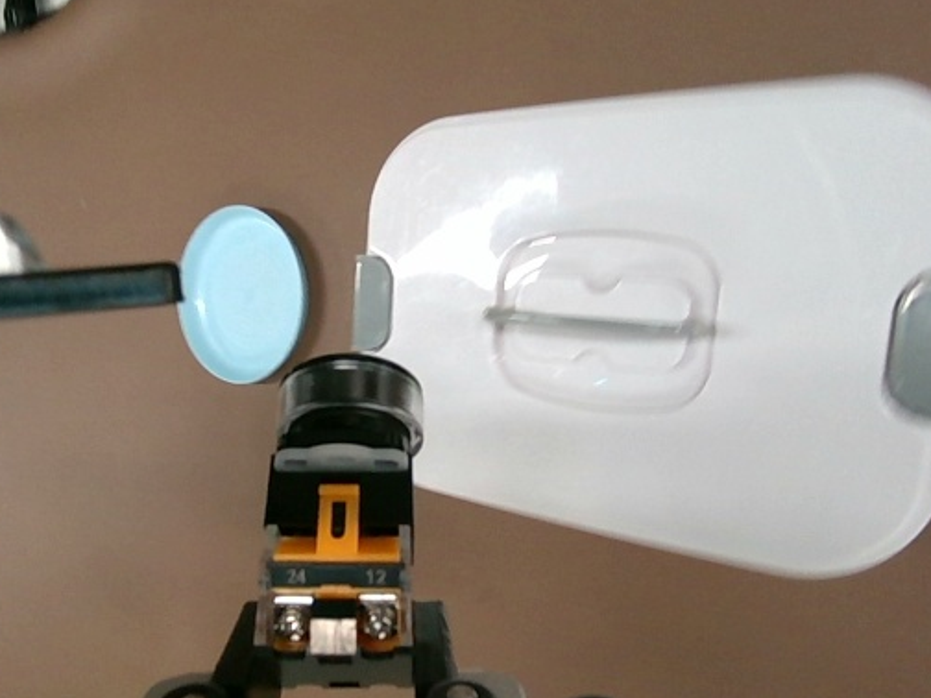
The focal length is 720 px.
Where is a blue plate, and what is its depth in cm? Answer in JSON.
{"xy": [244, 283], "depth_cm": 73.7}
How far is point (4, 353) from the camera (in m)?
1.056
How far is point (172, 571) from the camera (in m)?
0.870
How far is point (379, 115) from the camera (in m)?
0.641
